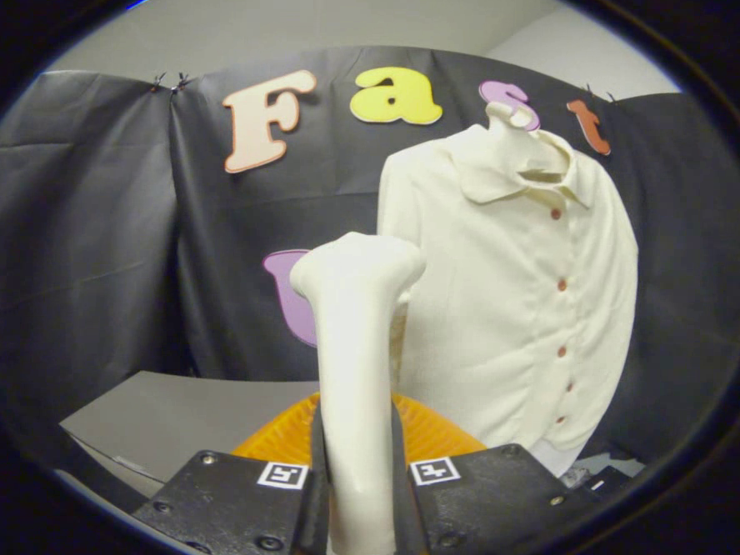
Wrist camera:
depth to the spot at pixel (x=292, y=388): 40.3cm
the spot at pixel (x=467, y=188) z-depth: 26.4cm
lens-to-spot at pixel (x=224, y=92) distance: 49.2cm
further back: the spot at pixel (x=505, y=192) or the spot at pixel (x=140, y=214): The spot at pixel (x=140, y=214)
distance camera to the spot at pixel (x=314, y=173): 55.7cm
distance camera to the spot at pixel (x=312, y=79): 49.7cm
